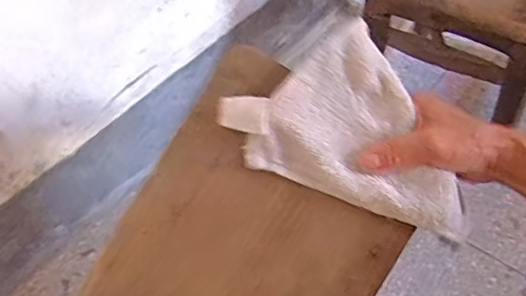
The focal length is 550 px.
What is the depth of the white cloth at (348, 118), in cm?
43.6
